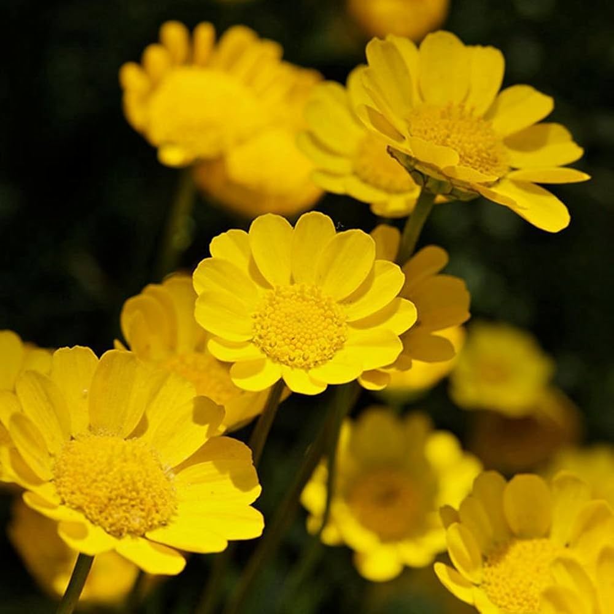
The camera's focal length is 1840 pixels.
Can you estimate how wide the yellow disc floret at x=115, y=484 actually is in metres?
0.016 m

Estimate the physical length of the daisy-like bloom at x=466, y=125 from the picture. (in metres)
0.036 m

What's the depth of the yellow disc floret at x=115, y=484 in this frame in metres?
0.231 m

